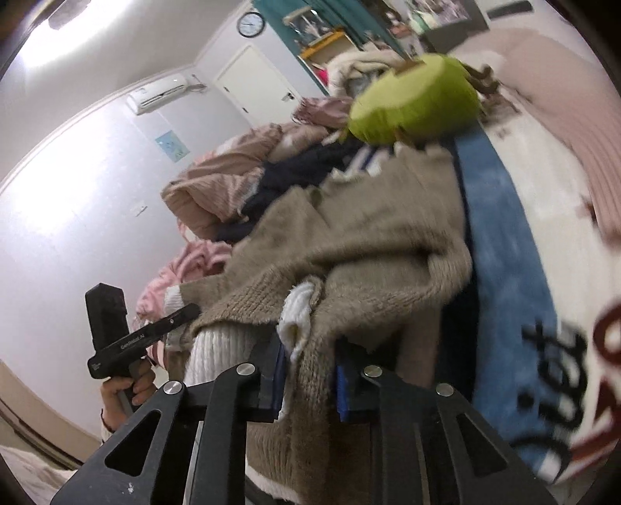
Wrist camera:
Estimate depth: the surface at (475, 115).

Approx. 30.0 centimetres.

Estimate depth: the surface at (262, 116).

Approx. 306.4 centimetres.

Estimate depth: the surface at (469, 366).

Approx. 12.5 centimetres.

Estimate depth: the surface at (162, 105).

Approx. 214.5 centimetres.

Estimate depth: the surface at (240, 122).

Approx. 309.4 centimetres.

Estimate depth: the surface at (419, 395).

Approx. 6.2 centimetres.

